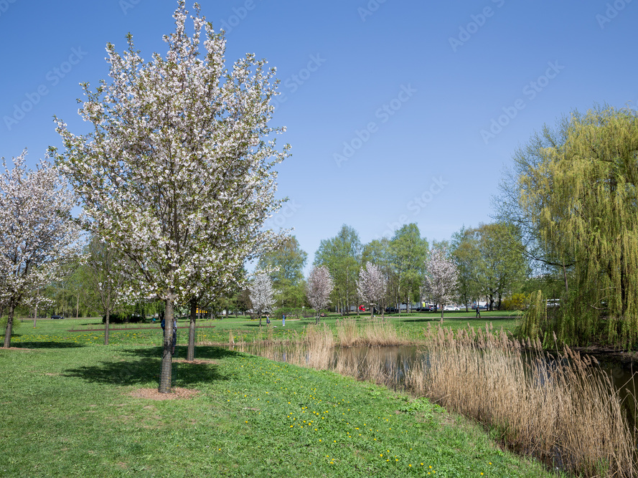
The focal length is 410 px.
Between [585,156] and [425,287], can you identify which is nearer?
[585,156]

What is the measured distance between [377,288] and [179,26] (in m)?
37.9

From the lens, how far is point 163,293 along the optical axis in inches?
348

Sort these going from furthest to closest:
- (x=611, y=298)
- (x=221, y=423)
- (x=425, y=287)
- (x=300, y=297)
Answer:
(x=300, y=297) → (x=425, y=287) → (x=611, y=298) → (x=221, y=423)

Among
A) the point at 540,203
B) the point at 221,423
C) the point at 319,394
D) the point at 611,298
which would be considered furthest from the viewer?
the point at 540,203

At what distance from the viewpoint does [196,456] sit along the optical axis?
18.8 feet

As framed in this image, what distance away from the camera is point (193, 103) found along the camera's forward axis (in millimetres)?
9451

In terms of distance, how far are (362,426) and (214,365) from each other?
7195mm

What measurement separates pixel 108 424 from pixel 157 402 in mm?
1655

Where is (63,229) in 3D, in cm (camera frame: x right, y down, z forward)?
(-1047, -38, 1703)

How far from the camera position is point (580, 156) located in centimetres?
1645

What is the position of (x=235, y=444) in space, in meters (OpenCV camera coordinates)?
(-1.27, 3.15, 6.31)

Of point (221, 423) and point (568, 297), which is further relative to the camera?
point (568, 297)

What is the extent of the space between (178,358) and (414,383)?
343 inches

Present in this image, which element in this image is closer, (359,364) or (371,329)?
(359,364)

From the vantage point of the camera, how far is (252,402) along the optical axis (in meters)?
8.94

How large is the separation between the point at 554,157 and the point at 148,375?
17852 millimetres

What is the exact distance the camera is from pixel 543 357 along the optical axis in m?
9.49

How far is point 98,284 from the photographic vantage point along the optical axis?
19.2 metres

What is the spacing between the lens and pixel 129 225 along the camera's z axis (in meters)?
8.50

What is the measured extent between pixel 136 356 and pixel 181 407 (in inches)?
336

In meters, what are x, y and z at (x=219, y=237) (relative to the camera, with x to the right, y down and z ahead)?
(-2.43, -0.03, 10.12)

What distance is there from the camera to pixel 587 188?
51.4 feet
